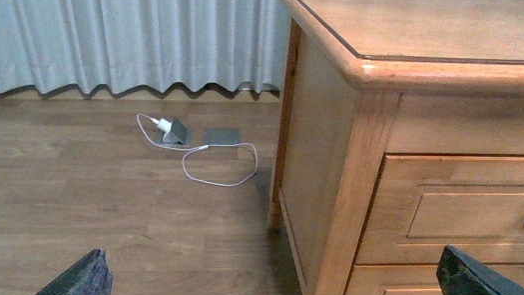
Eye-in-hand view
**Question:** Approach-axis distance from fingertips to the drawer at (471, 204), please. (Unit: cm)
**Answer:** About 28.3 cm along the axis.

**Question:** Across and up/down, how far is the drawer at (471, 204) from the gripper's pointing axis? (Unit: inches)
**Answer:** You'd move 9.9 in right and 6.4 in down.

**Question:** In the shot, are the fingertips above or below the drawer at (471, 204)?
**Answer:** In the shot, the fingertips are below the drawer at (471, 204).

